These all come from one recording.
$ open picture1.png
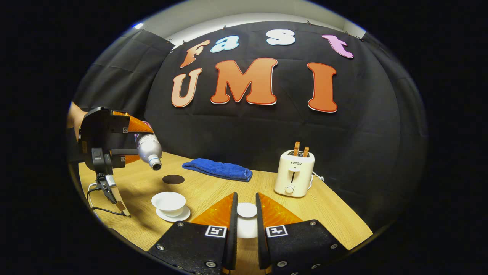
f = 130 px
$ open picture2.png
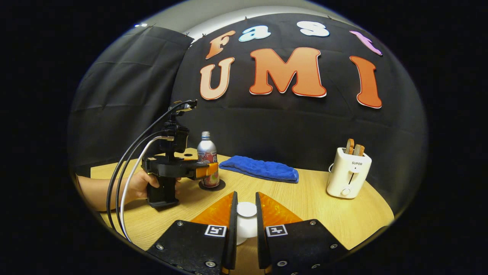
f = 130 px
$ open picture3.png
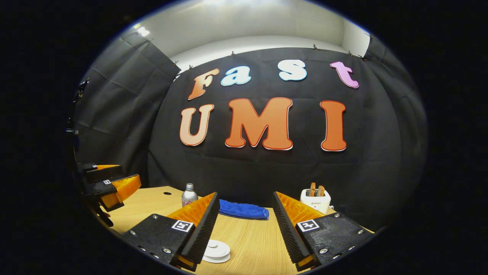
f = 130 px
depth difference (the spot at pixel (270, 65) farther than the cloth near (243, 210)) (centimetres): 18.4
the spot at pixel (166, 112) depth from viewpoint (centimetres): 85.6
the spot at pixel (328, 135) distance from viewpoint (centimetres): 48.4
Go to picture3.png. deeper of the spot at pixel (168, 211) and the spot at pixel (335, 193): spot at pixel (335, 193)
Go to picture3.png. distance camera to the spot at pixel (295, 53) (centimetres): 65.5
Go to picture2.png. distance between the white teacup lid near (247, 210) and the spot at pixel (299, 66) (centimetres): 59.4
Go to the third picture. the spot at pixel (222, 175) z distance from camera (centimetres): 64.4
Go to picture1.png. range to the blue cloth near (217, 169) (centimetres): 56.3
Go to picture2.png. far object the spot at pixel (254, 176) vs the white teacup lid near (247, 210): spot at pixel (254, 176)
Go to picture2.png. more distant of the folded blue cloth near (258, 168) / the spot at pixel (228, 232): folded blue cloth near (258, 168)
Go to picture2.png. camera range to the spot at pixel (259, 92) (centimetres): 54.1
